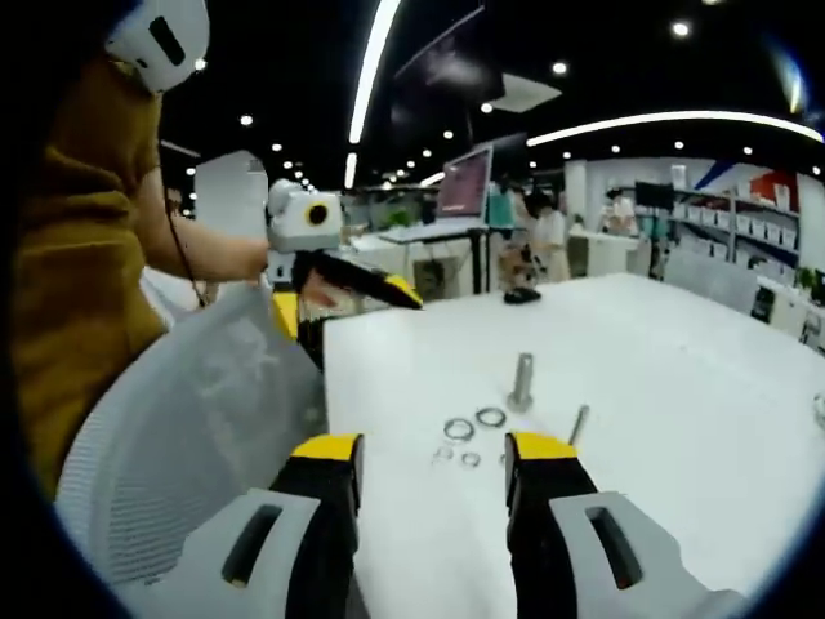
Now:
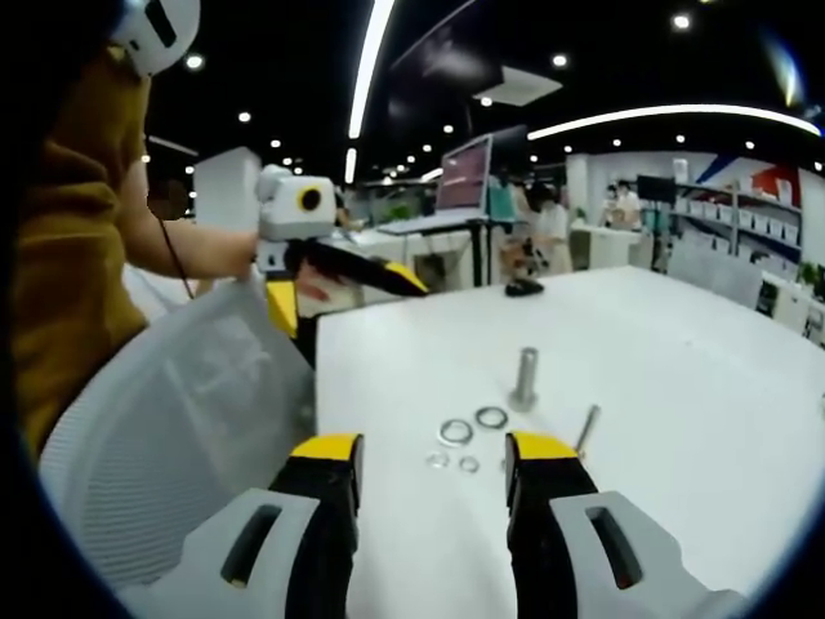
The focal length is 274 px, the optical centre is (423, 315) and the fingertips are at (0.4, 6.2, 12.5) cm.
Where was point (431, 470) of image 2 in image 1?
[434, 466]
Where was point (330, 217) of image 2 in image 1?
[336, 230]
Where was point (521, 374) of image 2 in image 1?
[518, 378]
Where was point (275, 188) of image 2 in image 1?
[285, 203]
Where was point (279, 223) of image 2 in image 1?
[288, 236]
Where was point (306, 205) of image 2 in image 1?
[313, 219]
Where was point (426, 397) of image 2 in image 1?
[429, 401]
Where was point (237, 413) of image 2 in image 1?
[243, 413]
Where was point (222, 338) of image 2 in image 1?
[233, 342]
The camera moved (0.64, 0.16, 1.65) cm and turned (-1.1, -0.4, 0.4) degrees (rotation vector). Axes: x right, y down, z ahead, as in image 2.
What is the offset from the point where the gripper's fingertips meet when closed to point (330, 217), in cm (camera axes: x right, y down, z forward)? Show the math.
Match in image 1: (336, 230)
Lens distortion: too large to triangulate
Depth ≈ 26.2 cm
Right of the camera ≈ -9.7 cm
Down from the camera ≈ -10.2 cm
Offset = (right, down, depth) − fingertips = (-9.7, -10.2, 26.2) − (0.4, 6.2, 12.5) = (-10.1, -16.4, 13.7) cm
Between the fingers? no
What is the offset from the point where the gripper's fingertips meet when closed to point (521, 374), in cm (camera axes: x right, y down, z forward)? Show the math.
Match in image 1: (518, 378)
Lens distortion: small
Without the rotation = (518, 378) rotated by (1.1, 0.4, -0.4) degrees = (520, 372)
Parallax in y = 372 − 374 = -2 px, too small to triangulate
Depth ≈ 25.7 cm
Right of the camera ≈ 9.8 cm
Down from the camera ≈ 5.9 cm
Offset = (right, down, depth) − fingertips = (9.8, 5.9, 25.7) − (0.4, 6.2, 12.5) = (9.4, -0.3, 13.2) cm
Between the fingers? no
